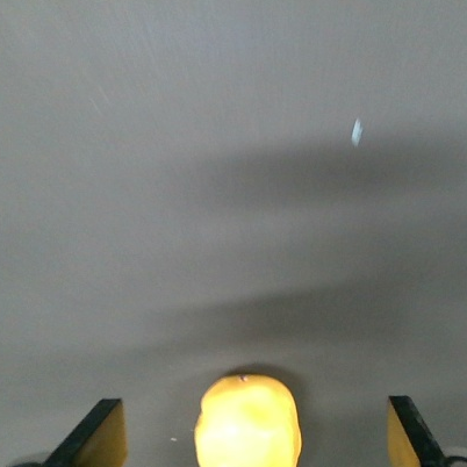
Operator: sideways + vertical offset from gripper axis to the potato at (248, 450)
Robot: 1.0 cm to the left, then 4.7 cm down.
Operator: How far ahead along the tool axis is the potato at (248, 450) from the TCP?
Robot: Roughly 7.0 cm.
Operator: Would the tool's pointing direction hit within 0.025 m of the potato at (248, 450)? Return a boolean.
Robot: False
